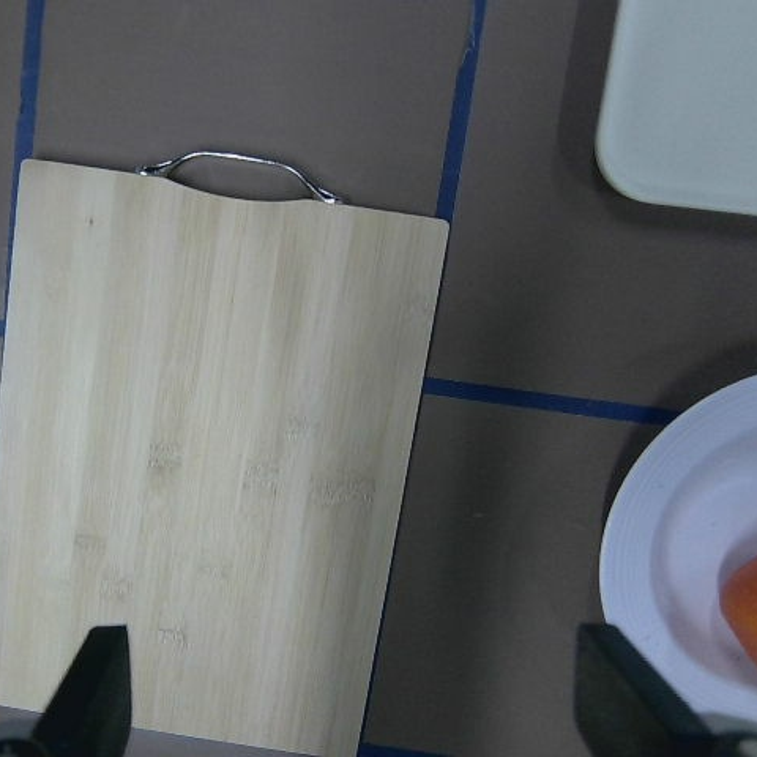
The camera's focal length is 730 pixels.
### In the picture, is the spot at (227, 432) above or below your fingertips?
Above.

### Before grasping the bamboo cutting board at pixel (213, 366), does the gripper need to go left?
Yes.

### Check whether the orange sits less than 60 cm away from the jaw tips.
Yes.

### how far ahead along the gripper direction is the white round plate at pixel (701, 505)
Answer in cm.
25.1

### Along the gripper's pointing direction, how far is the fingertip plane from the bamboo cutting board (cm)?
26.1

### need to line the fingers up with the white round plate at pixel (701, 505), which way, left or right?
right

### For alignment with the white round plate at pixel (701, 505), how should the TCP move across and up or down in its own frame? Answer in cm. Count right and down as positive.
(22.2, 4.0)

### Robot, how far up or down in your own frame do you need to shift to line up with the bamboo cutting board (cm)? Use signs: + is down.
-3.8

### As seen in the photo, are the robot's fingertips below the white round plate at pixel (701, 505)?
Yes.

